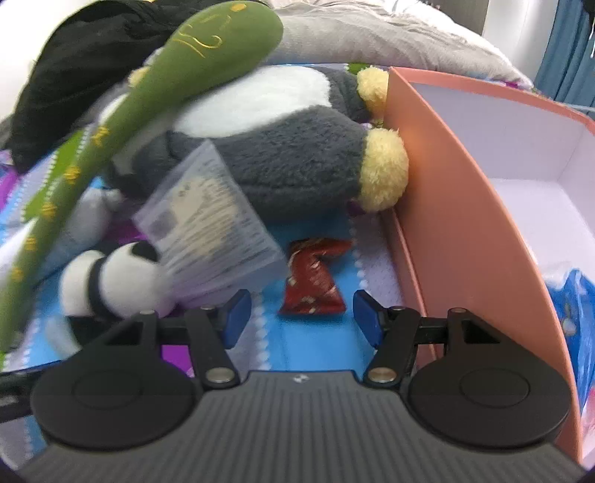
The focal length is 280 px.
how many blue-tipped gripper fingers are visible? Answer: two
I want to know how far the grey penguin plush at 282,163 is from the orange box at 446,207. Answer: 3.7 inches.
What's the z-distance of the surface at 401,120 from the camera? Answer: 7.0 inches.
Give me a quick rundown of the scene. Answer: A black gripper with blue fingertips is over a patterned blue and purple cloth holding plush toys, a clear plastic packet and a small shiny red packet. A long green stuffed item runs along the left, and a salmon-coloured box with a pale interior stands on the right. Grey bedding and some black fabric are piled at the back.
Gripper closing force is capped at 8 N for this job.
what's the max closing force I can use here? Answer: The closing force is capped at 8 N.
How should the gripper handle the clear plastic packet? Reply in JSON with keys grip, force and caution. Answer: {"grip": "pinch across the packet body", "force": "light", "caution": "thin plastic may slip or crumple, and the contents could be fragile"}
